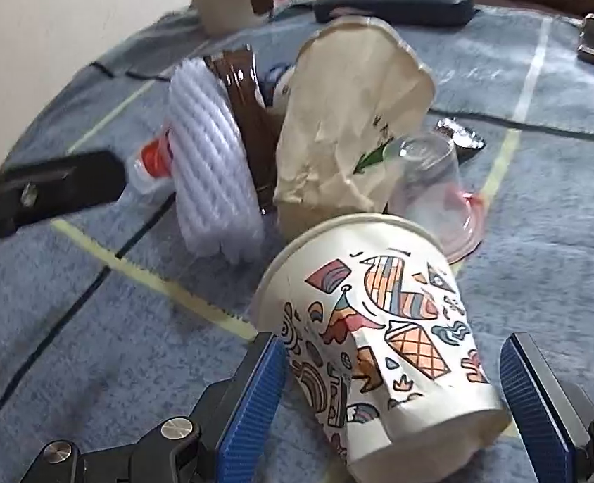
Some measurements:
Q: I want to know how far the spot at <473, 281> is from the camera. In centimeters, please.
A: roughly 15.3 centimeters
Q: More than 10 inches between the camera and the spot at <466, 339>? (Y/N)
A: N
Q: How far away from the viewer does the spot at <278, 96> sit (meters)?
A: roughly 0.202 meters
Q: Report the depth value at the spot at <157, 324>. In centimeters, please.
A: roughly 18.0 centimeters
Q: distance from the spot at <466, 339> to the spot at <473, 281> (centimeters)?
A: roughly 4.5 centimeters
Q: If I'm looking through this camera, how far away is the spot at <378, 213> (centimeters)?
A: roughly 15.0 centimeters
